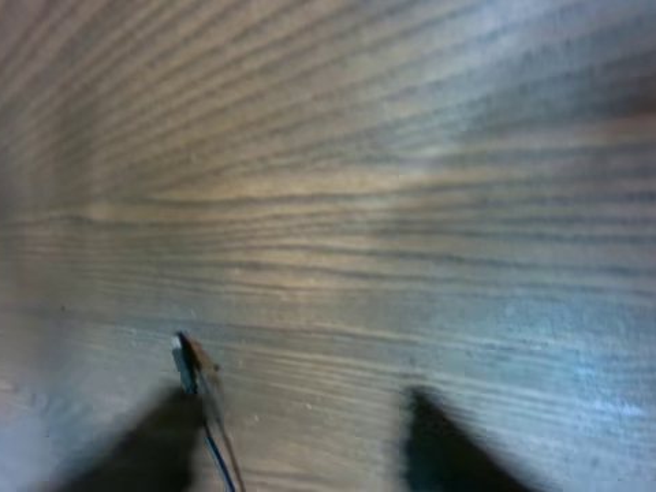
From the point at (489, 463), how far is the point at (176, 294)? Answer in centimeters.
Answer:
17.2 cm
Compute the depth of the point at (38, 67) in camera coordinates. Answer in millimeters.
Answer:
230 mm
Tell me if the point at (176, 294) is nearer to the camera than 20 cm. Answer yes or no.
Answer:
No
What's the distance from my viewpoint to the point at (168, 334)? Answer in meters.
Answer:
0.259 m
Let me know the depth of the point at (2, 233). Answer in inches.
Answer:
12.6 in
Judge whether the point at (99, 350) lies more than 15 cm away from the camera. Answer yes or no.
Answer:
Yes
